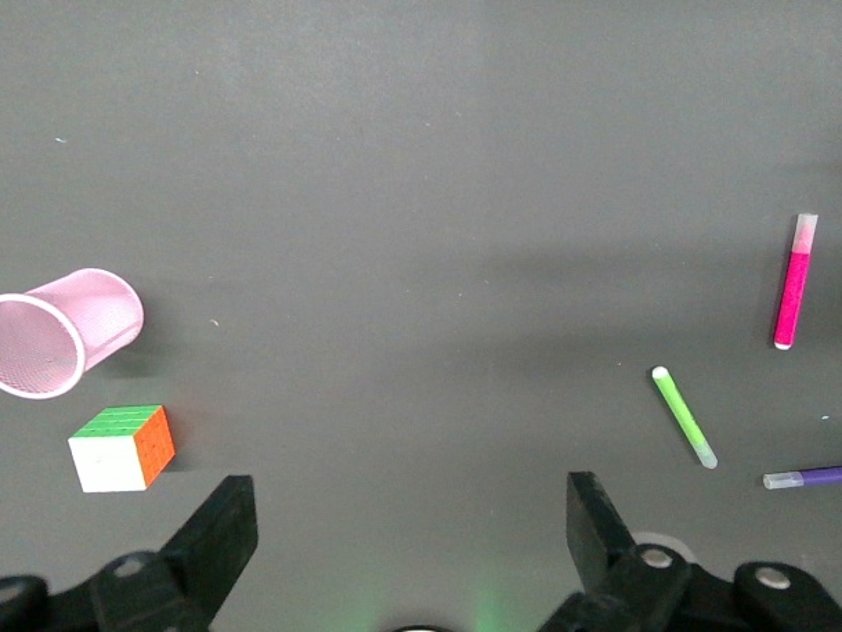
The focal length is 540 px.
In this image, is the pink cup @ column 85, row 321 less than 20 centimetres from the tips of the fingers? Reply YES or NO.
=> NO
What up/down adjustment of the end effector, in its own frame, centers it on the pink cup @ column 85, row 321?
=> up by 2.6 centimetres
